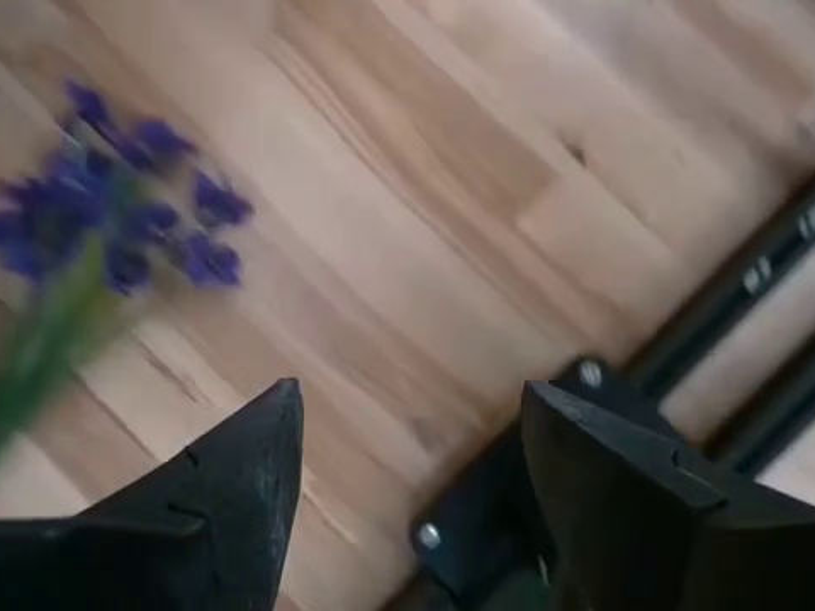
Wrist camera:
Q1. Left or right: which way must the jaws travel to line up with the purple flower located at [104, 221]? Reply in plain English.
A1. Hmm, left.

Q2. Give the depth of the black frame rail located at [766, 272] relative to the camera. (in millimeters) Reply in plain English.
A2. Looks like 265 millimeters.

Q3. Figure out whether the black frame rail located at [766, 272] lies left or right of the hand. Reply in plain English.
A3. Pretty sure it's right.

